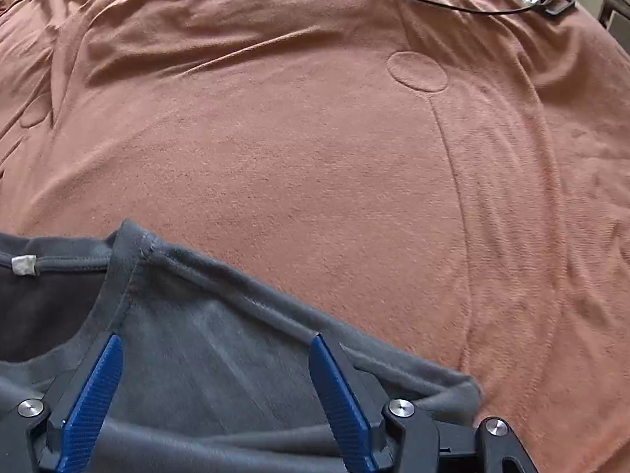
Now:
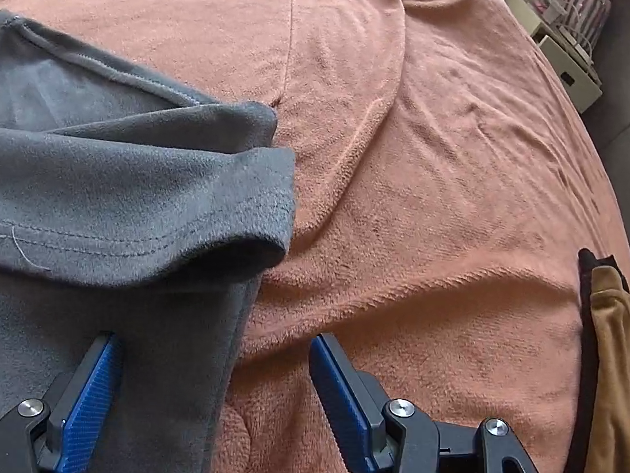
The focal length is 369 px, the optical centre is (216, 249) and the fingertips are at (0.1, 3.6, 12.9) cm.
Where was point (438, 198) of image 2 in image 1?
[588, 385]
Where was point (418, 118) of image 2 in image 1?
[580, 288]
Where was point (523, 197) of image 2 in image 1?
out of view
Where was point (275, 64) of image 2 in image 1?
[458, 269]
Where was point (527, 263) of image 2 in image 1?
out of view
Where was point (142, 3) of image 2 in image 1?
[290, 180]
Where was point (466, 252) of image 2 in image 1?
[600, 435]
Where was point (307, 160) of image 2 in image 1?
[494, 399]
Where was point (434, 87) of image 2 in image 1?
[587, 223]
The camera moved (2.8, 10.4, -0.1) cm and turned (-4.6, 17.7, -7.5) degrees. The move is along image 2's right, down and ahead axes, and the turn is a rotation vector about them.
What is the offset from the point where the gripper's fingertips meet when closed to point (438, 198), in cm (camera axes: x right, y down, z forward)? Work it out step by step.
Same point in image 1: (588, 385)
Lens distortion: too large to triangulate
Depth by eye ≈ 16.2 cm
Right of the camera ≈ 11.3 cm
Down from the camera ≈ -2.6 cm
From the fingertips = (right, down, depth) − fingertips = (11.3, -2.6, 16.2) − (0.1, 3.6, 12.9) = (11.2, -6.2, 3.3) cm
Between the fingers? no
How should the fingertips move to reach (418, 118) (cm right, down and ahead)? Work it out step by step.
Same point in image 1: (580, 288)
Lens distortion: too large to triangulate
Depth by eye ≈ 18.3 cm
Right of the camera ≈ 11.9 cm
Down from the camera ≈ -7.7 cm
From the fingertips = (right, down, depth) − fingertips = (11.9, -7.7, 18.3) − (0.1, 3.6, 12.9) = (11.8, -11.3, 5.4) cm
Between the fingers? no
